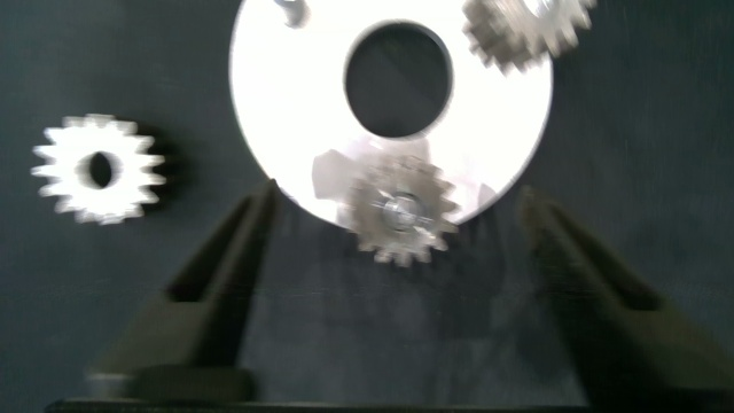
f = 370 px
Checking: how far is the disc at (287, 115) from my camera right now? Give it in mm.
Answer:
162 mm
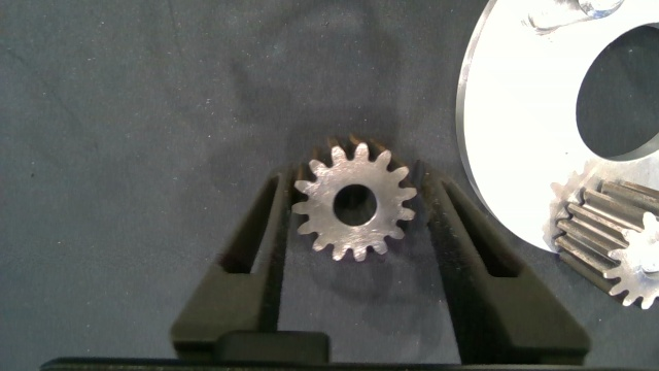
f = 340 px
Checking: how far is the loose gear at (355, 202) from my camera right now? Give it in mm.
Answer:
133 mm
